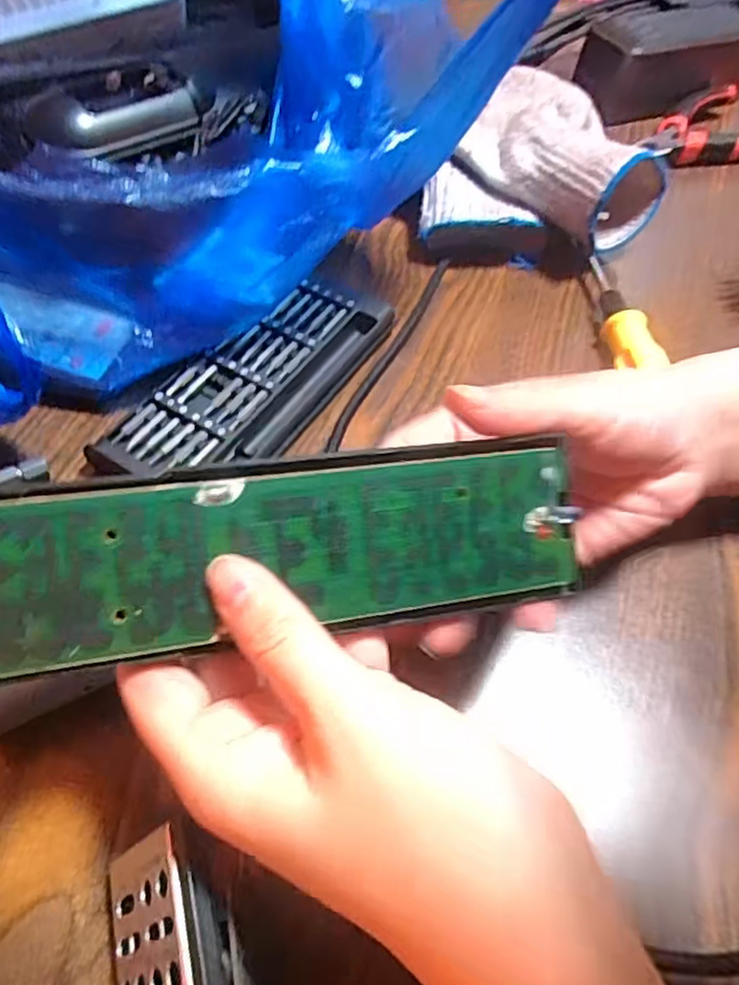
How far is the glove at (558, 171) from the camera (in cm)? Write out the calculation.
Edge pixels: (424, 185), (667, 185)
True size ≈ 14.0 cm
Size in the image = 667 − 424 = 243 px
Focal length ≈ 680 px
Depth = focal length × true size ÷ size in the image = 680 × 14.0 ÷ 243 = 39.2 cm
